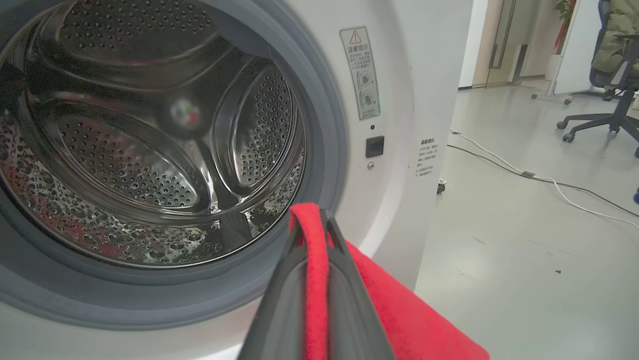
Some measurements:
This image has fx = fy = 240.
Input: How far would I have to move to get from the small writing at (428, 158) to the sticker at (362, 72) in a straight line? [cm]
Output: 12.2 cm
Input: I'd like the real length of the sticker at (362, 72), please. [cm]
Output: 7.2 cm
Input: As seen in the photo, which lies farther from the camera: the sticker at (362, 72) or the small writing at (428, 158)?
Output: the small writing
